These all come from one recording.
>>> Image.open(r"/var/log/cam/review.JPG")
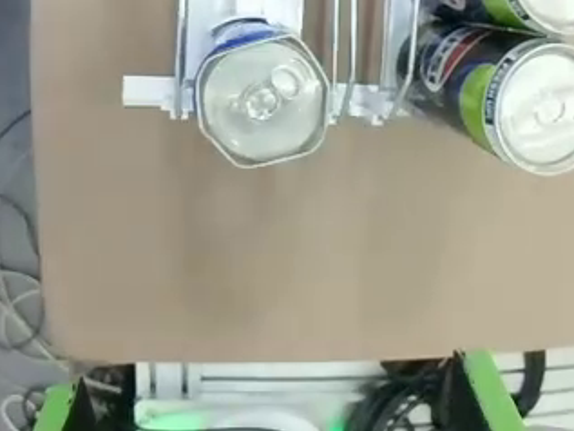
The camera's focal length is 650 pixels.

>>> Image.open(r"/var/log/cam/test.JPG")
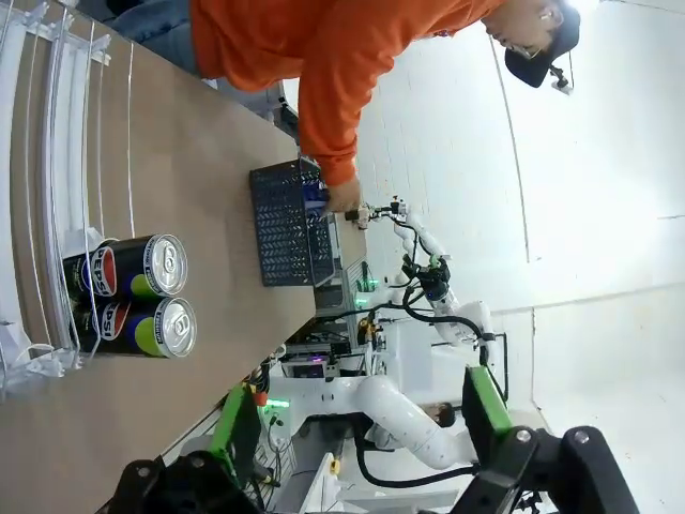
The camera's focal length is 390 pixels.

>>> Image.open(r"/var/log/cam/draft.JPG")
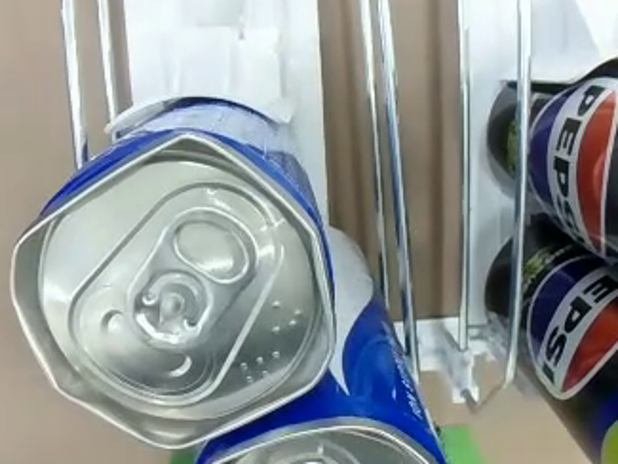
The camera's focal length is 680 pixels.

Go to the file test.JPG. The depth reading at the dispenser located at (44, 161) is 0.305 metres.
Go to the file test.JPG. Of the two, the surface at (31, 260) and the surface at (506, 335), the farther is the surface at (506, 335).
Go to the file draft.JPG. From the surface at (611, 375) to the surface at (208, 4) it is 0.171 metres.
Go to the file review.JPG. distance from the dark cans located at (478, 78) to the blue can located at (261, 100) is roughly 0.092 metres
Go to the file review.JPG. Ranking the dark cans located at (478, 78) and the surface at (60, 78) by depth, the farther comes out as the surface at (60, 78).
